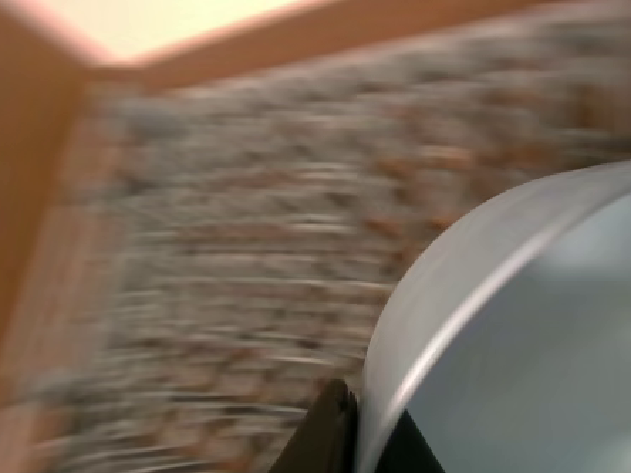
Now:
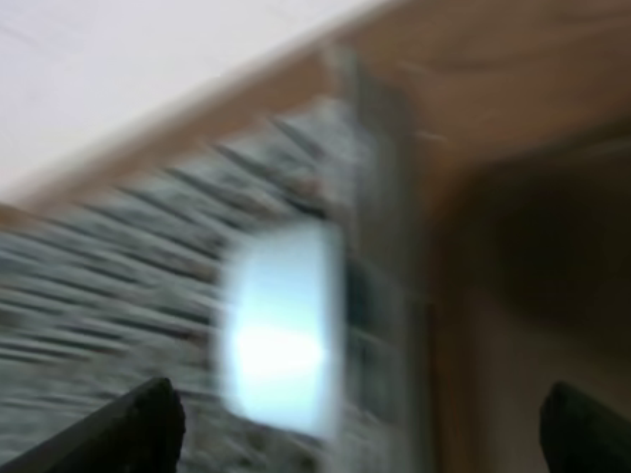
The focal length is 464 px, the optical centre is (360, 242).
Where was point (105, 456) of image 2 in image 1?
on the gripper
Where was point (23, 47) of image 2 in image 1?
out of view
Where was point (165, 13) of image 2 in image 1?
out of view
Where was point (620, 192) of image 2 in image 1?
out of view
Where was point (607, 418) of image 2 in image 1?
on the gripper
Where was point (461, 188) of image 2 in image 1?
out of view
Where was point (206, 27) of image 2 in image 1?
out of view
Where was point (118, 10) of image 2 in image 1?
out of view
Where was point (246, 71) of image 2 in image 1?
out of view
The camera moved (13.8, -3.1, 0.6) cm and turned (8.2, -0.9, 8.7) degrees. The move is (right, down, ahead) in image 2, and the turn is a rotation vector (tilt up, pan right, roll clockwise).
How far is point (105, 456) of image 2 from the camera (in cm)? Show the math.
Match in image 1: it moves with the camera, so can't triangulate
Estimated depth: about 7.1 cm
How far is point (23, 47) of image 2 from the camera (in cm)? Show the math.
Match in image 1: out of view, so can't triangulate
Estimated depth: about 45.6 cm
